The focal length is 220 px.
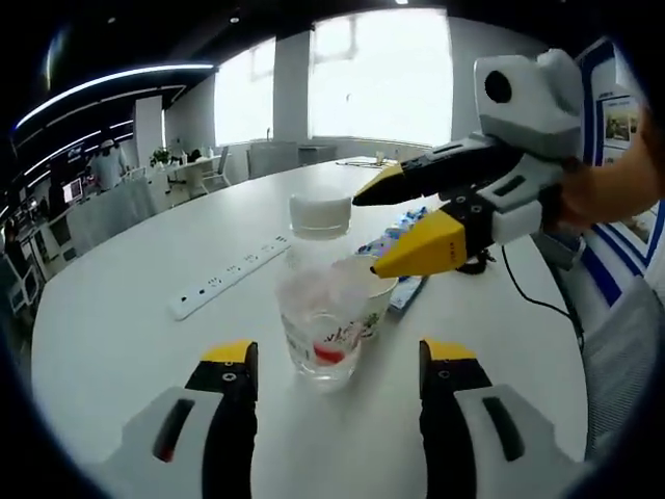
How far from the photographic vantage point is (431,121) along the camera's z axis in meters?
1.858

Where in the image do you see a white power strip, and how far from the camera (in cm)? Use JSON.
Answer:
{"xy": [231, 278], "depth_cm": 32.2}

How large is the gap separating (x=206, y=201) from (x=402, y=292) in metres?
0.756

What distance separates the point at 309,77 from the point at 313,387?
3108 millimetres

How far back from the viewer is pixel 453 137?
1.770m

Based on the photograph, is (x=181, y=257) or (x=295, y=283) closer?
(x=295, y=283)

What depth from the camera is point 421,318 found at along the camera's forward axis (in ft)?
0.846

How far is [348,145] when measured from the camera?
2.400m

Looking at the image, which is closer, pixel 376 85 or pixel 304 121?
pixel 376 85

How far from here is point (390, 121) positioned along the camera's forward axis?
2.083 m

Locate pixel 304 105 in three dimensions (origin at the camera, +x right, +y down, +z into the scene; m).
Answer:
(-0.438, -1.857, 2.410)

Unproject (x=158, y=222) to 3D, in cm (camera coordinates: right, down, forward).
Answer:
(-58.8, -8.1, 53.4)

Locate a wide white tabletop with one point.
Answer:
(125,333)

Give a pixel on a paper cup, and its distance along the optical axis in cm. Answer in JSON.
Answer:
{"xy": [377, 289], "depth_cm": 20.2}

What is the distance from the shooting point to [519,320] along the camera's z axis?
0.232m

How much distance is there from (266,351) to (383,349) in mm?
129

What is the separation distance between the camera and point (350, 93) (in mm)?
2128

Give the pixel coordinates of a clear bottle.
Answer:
(320, 301)

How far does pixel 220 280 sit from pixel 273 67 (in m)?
3.467

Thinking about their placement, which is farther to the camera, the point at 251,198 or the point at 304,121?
the point at 304,121

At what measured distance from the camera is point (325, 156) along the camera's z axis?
2.298 m
